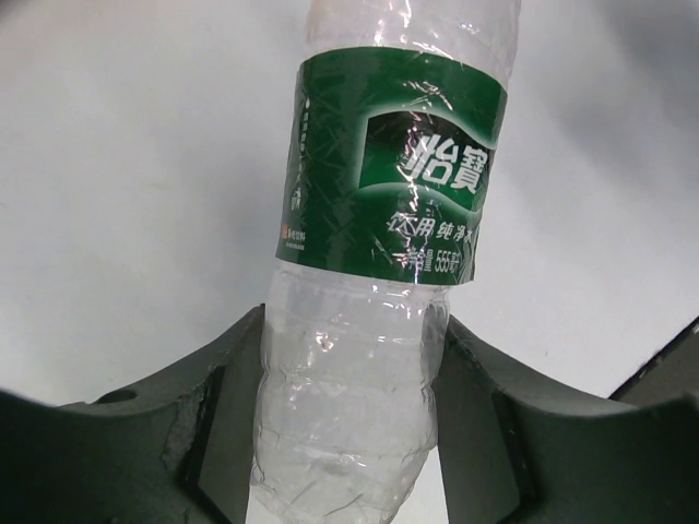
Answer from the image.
Relative to the camera, the spot at 91,276 sits at a depth of 23 cm.
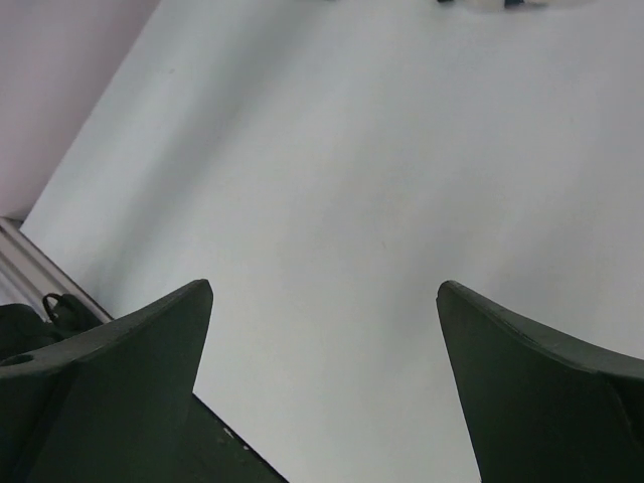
Relative to the camera, the spot at 376,16 sits at a depth of 49 cm.
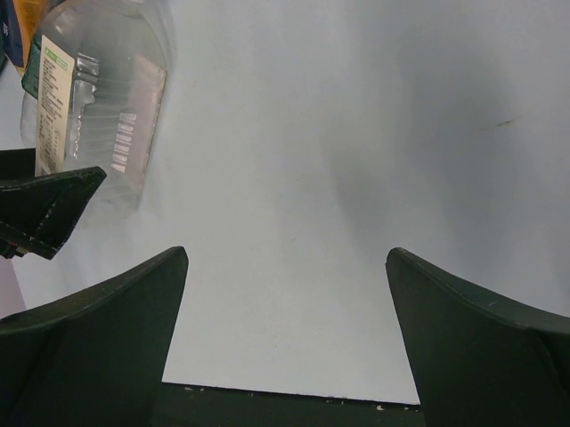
Relative to the camera, the spot at 332,365 sits at a depth of 27 cm.
